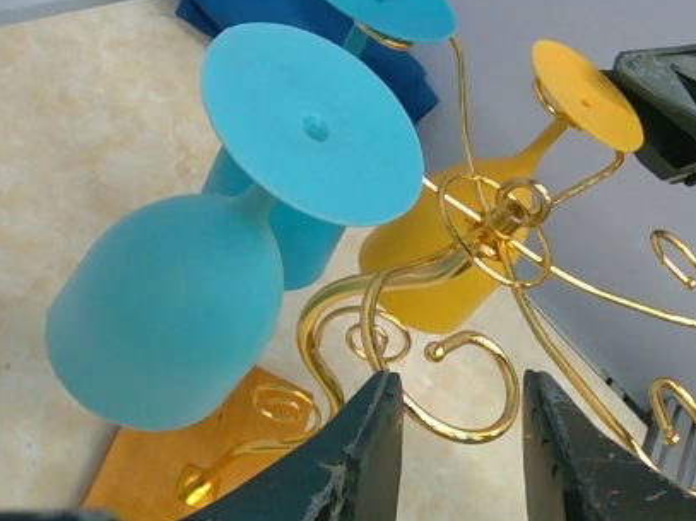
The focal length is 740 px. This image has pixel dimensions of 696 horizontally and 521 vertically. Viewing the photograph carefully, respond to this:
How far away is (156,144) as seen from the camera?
67.5 centimetres

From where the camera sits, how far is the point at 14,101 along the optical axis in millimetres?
624

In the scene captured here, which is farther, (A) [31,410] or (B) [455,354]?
(B) [455,354]

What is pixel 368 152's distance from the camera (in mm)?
240

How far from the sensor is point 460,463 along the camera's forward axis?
64.4 centimetres

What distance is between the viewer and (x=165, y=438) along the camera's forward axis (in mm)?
504

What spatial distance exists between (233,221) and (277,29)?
2.87 inches

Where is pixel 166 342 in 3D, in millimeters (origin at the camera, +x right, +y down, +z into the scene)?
(-67, 31, 289)

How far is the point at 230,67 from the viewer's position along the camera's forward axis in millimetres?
224

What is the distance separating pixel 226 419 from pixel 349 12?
12.61 inches

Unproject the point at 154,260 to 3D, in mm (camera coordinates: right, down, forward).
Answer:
(-69, 0, 281)

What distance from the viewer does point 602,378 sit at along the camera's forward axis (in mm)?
864

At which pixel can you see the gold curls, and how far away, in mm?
(501,209), 287 mm

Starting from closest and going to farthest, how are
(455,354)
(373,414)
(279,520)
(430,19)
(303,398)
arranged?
(279,520) < (373,414) < (430,19) < (303,398) < (455,354)

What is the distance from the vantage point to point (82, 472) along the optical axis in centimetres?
48.5

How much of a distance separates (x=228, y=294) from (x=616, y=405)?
2.143 feet

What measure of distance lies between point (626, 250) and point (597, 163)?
10.9cm

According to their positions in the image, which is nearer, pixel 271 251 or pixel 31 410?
pixel 271 251

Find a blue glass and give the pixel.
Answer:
(168,311)
